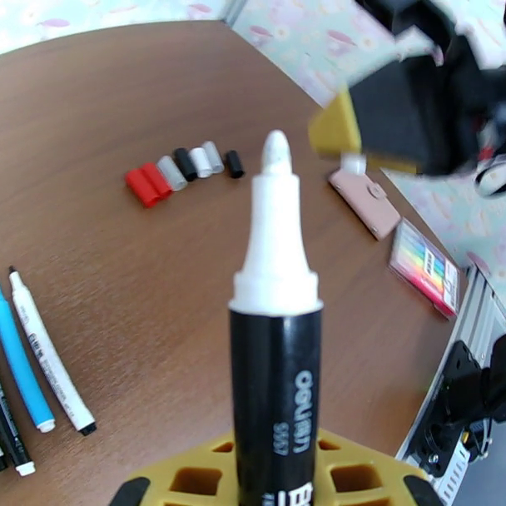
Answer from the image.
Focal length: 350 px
Q: Give me a length estimate for the pink case. (in cm)
A: approximately 10.5 cm
Q: how far apart the pink case @ column 364, row 195 and the black marker @ column 276, row 305
(in cm)
A: approximately 43.6 cm
Q: Can you see whether the red pen cap @ column 137, row 181 or the pink case is farther from the camera?
A: the pink case
